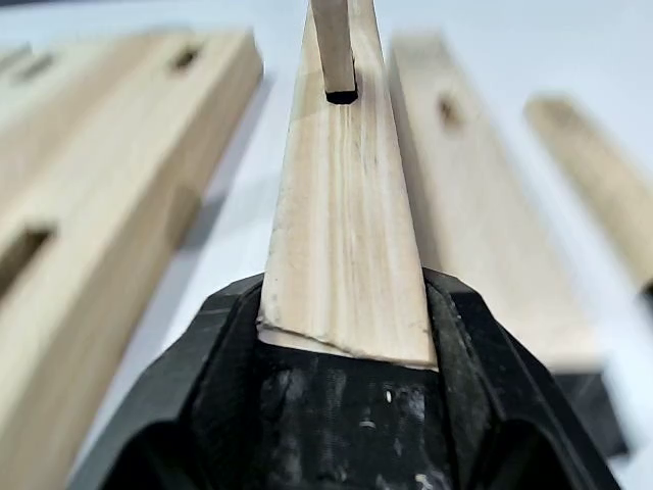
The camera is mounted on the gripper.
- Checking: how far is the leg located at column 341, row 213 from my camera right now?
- 9.7 centimetres
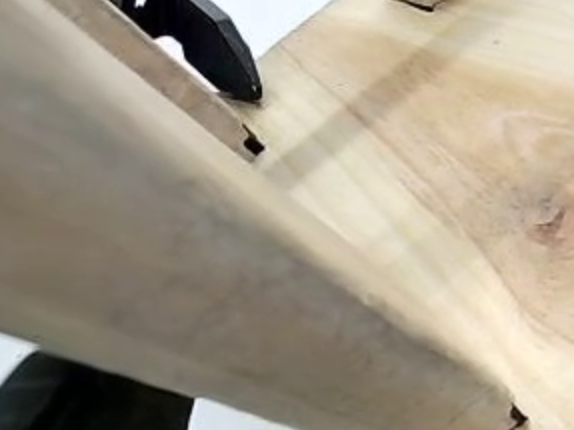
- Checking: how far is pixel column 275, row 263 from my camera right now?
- 6.3 centimetres
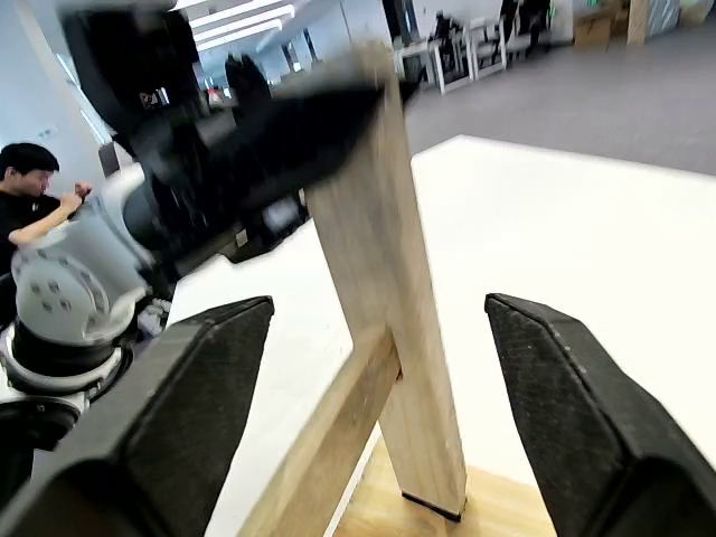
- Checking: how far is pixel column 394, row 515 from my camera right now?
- 21.6 centimetres
